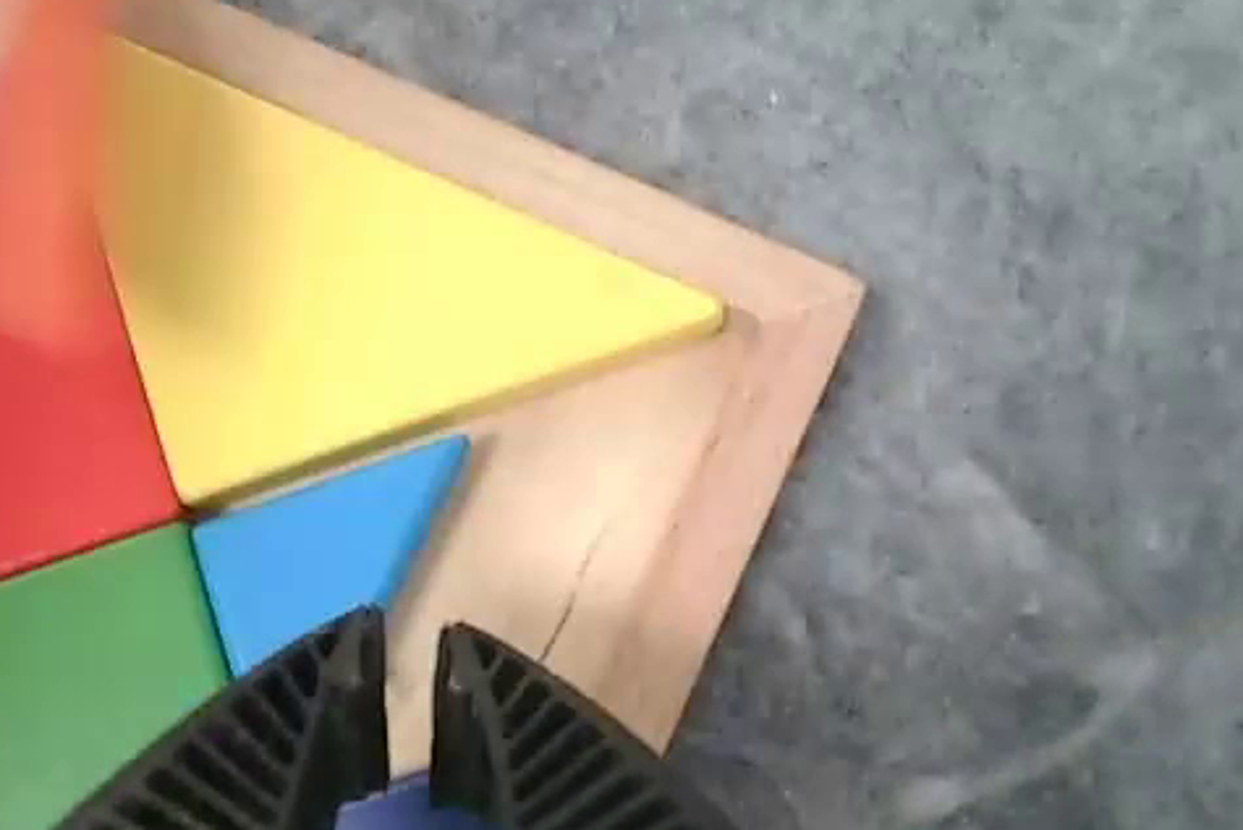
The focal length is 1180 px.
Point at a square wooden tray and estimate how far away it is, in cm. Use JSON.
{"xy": [783, 375], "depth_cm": 14.7}
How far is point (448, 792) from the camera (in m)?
0.117
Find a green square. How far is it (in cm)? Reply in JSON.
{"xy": [56, 676], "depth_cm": 14.4}
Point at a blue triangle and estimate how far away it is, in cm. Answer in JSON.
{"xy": [302, 559], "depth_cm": 14.4}
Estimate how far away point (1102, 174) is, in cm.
15.5
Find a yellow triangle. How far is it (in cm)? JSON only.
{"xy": [344, 284], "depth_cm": 15.2}
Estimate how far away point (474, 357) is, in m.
0.148
